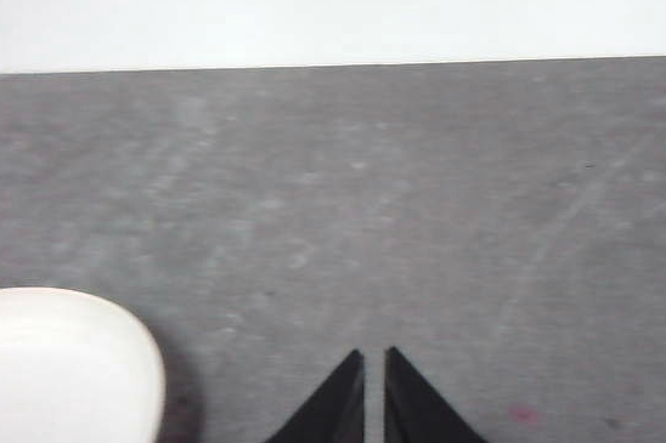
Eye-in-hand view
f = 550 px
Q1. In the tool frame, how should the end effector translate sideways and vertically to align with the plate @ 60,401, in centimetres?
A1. Left: 14.8 cm / down: 9.5 cm

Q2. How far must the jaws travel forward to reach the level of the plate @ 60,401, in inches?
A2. 4.4 in

